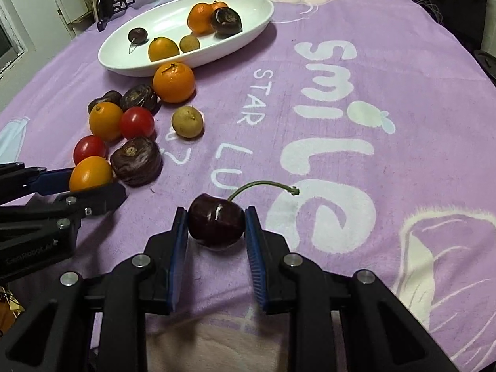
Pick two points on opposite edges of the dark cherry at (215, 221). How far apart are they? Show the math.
Actual span ≈ 2.5 cm
Edges: (208, 246), (222, 198)
Span in pixels = √((222 − 208)² + (246 − 198)²) = 50 px
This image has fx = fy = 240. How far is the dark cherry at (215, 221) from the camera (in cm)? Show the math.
Distance from the camera = focal length × actual span / span in pixels = 240 × 2.5 / 50 = 12.0 cm
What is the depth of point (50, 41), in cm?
112.0
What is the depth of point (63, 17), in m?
1.149
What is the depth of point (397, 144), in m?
0.143
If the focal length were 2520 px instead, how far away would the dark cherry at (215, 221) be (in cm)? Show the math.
Distance from the camera = focal length × actual span / span in pixels = 2520 × 2.5 / 50 = 126.0 cm
